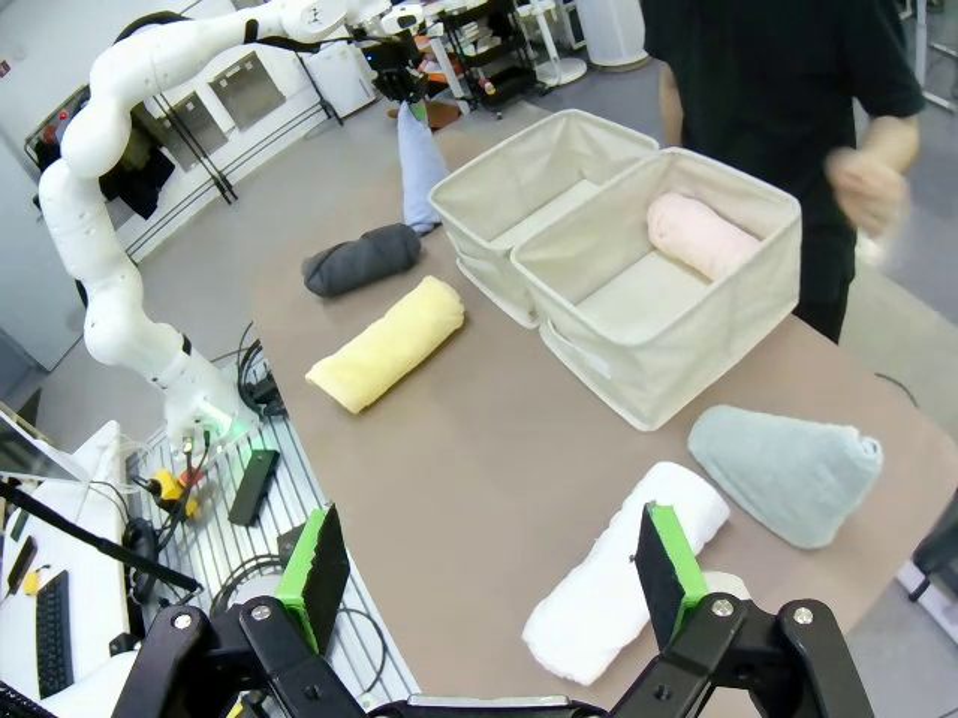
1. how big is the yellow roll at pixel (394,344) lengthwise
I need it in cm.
Around 21.7 centimeters long.
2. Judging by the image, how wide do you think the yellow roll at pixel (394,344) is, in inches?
Best guess: 3.2 inches.
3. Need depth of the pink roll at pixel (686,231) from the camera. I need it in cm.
I'd say 62.9 centimeters.
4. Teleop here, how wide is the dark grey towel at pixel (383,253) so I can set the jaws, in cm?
7.6 centimeters
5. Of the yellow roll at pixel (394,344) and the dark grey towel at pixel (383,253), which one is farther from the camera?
Probably the dark grey towel.
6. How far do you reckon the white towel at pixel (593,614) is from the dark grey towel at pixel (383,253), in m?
Around 0.645 meters, point to point.
